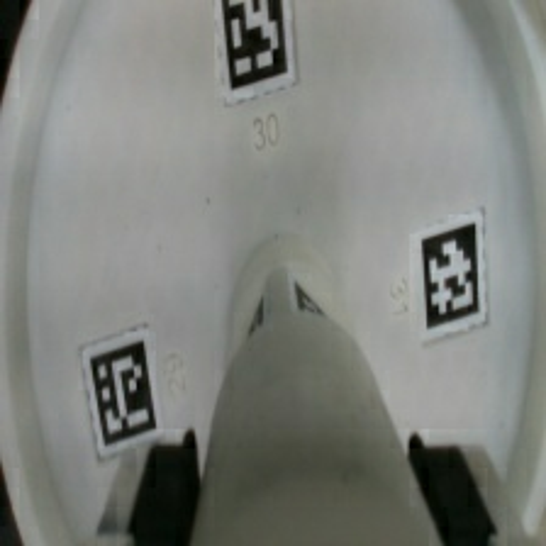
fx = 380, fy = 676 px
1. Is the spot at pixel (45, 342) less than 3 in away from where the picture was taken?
No
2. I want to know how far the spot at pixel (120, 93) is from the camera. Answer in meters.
0.131 m
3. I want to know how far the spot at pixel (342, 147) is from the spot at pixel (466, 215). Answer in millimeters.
47 mm
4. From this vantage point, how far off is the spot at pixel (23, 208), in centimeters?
13.2 cm
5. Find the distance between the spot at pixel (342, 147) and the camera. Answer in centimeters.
13.5 cm
